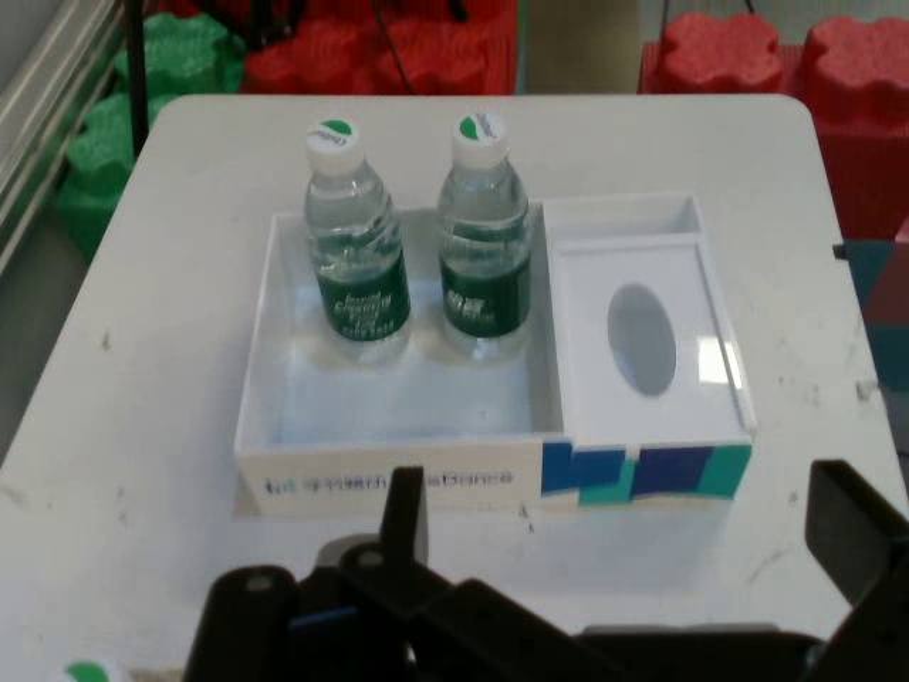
Tell me the width of the green-and-white cap seen at (335, 152) in the real world. Use a full sentence.
The real-world width of the green-and-white cap seen at (335, 152) is close to 1.2 inches.
Quick check: how far is the white box seen at (550, 422) from the green-and-white cap seen at (335, 152)? Use a full sentence.
The distance from the white box seen at (550, 422) to the green-and-white cap seen at (335, 152) is 8.7 inches.
the depth at the green-and-white cap seen at (335, 152)? Use a full sentence.
From where the picture was taken, the green-and-white cap seen at (335, 152) is about 19.1 inches away.
